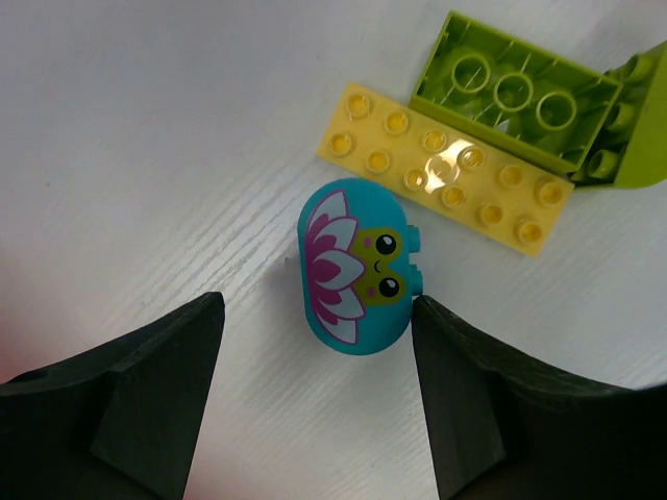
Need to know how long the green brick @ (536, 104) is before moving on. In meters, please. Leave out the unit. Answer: 0.062
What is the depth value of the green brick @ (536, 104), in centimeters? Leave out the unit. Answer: 13.6
